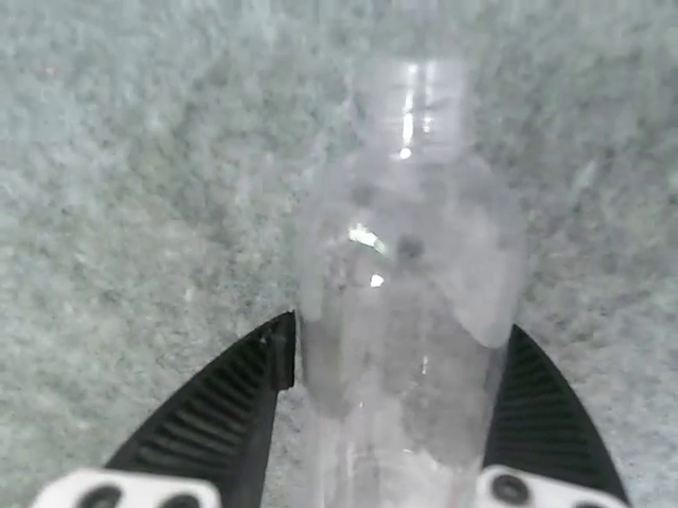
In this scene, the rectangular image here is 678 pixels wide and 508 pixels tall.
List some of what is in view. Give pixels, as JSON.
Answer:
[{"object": "clear bottle", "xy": [409, 242]}]

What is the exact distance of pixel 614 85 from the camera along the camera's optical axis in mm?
99

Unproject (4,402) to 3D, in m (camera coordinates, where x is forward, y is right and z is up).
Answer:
(0.142, -0.103, -0.044)

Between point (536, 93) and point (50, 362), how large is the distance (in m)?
0.143

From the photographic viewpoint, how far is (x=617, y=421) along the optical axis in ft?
0.440

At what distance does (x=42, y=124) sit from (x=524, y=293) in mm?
119

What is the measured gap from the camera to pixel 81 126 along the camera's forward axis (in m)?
0.108

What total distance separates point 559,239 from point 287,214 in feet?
0.212

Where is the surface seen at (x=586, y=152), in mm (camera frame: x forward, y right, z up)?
(105, 52, 22)

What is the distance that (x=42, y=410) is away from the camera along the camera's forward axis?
0.142 m

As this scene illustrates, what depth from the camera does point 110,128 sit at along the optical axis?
0.108m

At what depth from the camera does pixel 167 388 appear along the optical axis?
0.450 ft

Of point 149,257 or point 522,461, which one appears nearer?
point 522,461

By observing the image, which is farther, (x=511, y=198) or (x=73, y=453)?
(x=73, y=453)

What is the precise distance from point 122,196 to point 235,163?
0.029m

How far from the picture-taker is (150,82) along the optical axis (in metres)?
0.103

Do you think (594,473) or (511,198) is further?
(511,198)

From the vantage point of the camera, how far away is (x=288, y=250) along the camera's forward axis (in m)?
0.117
